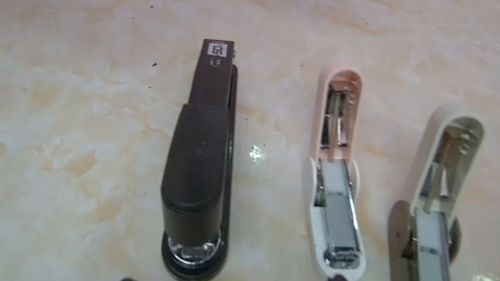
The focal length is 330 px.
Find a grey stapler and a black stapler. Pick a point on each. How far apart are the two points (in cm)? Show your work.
Grey stapler: pixel (431, 245), depth ~ 17.2 cm
Black stapler: pixel (200, 162), depth ~ 15.1 cm
Offset across the image ~ 12.6 cm
Depth offset = 17.2 - 15.1 = 2.1 cm
Total distance = sqrt(offset across the image**2 + depth offset**2) = sqrt(12.6**2 + 2.1**2) = 12.8 cm
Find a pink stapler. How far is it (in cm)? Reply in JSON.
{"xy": [335, 168], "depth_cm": 19.8}
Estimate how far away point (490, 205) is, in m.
0.207
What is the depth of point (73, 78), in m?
0.267
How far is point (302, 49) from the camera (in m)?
0.294
